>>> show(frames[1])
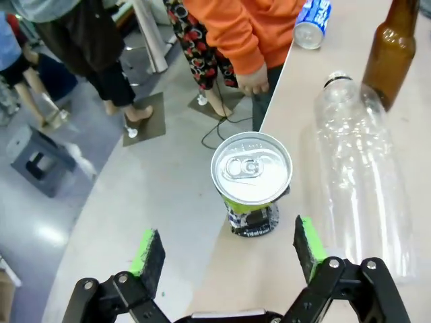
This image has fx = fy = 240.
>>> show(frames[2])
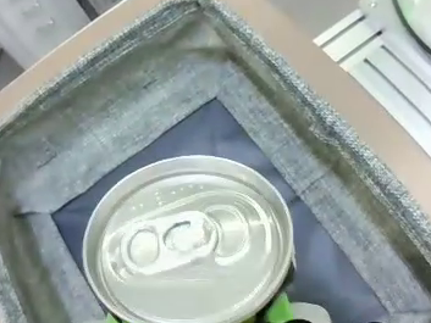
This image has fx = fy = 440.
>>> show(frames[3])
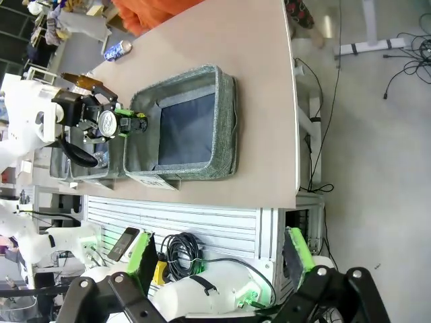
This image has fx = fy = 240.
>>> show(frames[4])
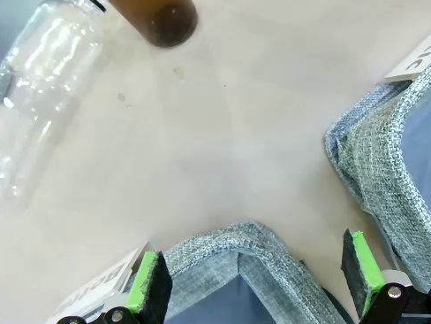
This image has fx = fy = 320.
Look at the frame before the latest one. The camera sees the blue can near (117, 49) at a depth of eight hundred ten millimetres.
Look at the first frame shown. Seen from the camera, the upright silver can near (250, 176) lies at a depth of one hundred forty-nine millimetres.
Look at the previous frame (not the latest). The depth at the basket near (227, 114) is four hundred sixty-one millimetres.
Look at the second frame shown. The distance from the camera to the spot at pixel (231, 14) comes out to two hundred seventy-two millimetres.
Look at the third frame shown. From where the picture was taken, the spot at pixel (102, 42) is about two thousand nine hundred eighty-six millimetres away.
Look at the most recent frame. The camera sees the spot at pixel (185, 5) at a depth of two hundred thirty-nine millimetres.
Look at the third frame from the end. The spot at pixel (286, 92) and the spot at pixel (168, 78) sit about one hundred two millimetres from each other.
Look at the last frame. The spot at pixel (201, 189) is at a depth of two hundred fifty-seven millimetres.
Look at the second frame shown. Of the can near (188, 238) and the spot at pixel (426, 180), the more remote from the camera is the spot at pixel (426, 180).
